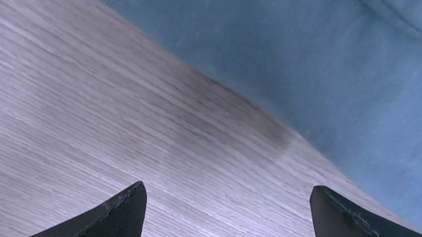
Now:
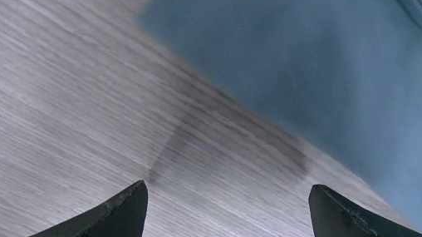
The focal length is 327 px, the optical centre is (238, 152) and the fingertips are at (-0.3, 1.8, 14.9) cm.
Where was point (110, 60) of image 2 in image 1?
[87, 76]
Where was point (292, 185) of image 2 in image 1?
[257, 185]
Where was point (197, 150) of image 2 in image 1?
[168, 155]
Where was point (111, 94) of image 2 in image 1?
[89, 106]
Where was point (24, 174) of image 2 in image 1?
[10, 179]
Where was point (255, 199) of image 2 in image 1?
[223, 199]
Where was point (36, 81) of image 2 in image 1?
[21, 96]
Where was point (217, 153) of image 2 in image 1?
[187, 158]
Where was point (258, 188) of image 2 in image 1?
[226, 188]
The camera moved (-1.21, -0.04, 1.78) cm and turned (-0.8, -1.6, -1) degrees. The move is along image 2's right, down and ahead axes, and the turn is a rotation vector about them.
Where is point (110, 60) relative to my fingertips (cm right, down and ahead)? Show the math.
Match in image 1: (87, 76)
Lens distortion: small
With the camera's turn undone = (87, 76) rotated by (0.8, 1.6, 1) degrees = (99, 70)
Shift in x = 99 - 110 = -11 px
Pixels from centre = 99 - 238 = -139 px
Depth = (focal length * move right - pixels from centre * move ahead) / shift = (327 * (-1.21) - (-139) * 1.78) / (-11) = (-395.67 - (-247.42)) / (-11) = -148.25 / (-11) = 13.5 cm
Right of the camera = (x - centre x) * depth / focal length = (110 - 238) * 13.5 / 327 = -5.3 cm
Down from the camera = (y - centre y) * depth / focal length = (60 - 152) * 13.5 / 327 = -3.8 cm
From the fingertips = (right, down, depth) - fingertips = (-5.3, -3.8, 13.5) - (-0.3, 1.8, 14.9) = (-5.0, -5.6, -1.4) cm
Between the fingers? no
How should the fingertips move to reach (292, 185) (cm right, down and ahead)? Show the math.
Match in image 1: (257, 185)
Lens distortion: small
With the camera's turn undone = (257, 185) rotated by (0.8, 1.6, 1) degrees = (266, 181)
Shift in x = 266 - 292 = -26 px
Pixels from centre = 266 - 238 = 28 px
Depth = (focal length * move right - pixels from centre * move ahead) / shift = (327 * (-1.21) - 28 * 1.78) / (-26) = (-395.67 - 49.84) / (-26) = -445.51 / (-26) = 17.1 cm
Right of the camera = (x - centre x) * depth / focal length = (292 - 238) * 17.1 / 327 = 2.8 cm
Down from the camera = (y - centre y) * depth / focal length = (185 - 152) * 17.1 / 327 = 1.7 cm
From the fingertips = (right, down, depth) - fingertips = (2.8, 1.7, 17.1) - (-0.3, 1.8, 14.9) = (3.1, -0.1, 2.2) cm
Between the fingers? maybe
